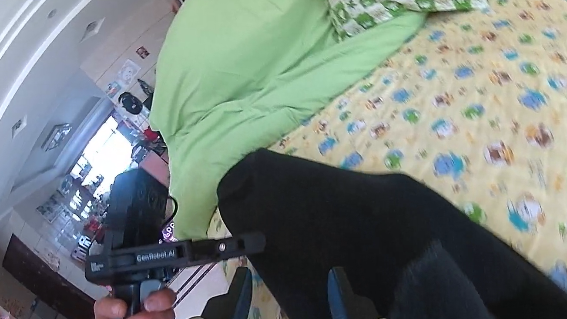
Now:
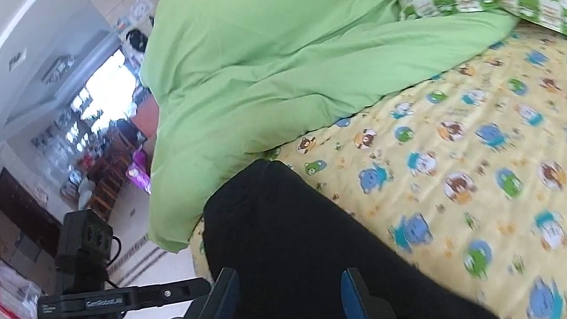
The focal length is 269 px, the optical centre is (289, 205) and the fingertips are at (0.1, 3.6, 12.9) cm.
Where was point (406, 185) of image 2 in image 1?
[346, 141]
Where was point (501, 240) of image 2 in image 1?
[407, 145]
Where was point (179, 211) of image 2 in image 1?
[198, 209]
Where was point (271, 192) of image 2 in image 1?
[262, 168]
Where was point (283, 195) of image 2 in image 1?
[270, 168]
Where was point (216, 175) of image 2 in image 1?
[223, 174]
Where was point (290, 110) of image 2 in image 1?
[268, 122]
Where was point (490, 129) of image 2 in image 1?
[400, 92]
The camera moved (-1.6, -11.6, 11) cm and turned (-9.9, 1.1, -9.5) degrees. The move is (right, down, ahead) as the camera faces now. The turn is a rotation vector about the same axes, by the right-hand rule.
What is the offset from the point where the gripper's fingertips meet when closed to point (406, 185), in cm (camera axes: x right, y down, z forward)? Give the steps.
Same point in image 1: (346, 141)
Lens distortion: small
Without the rotation = (346, 141) rotated by (9.9, -1.1, 9.5) degrees = (358, 101)
Disparity in y = 101 - 185 = -84 px
Pixels from centre = 101 - 205 = -104 px
Depth = (focal length · move down - pixels from centre · move ahead) / disparity = (269 · (-11.6) - (-104) · 11) / (-84) = (-3120.4 - (-1144)) / (-84) = -1976.4 / (-84) = 23.5 cm
Right of the camera ≈ 11.0 cm
Down from the camera ≈ -1.9 cm
Offset = (right, down, depth) - fingertips = (11.0, -1.9, 23.5) - (0.1, 3.6, 12.9) = (10.9, -5.5, 10.6) cm
Would closing now pinch that exact spot? no
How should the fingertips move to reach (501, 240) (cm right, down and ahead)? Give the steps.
Same point in image 1: (407, 145)
Lens distortion: too large to triangulate
Depth by eye ≈ 15.1 cm
Right of the camera ≈ 15.5 cm
Down from the camera ≈ 2.5 cm
Offset = (right, down, depth) - fingertips = (15.5, 2.5, 15.1) - (0.1, 3.6, 12.9) = (15.4, -1.1, 2.2) cm
Would closing now pinch that exact spot? no
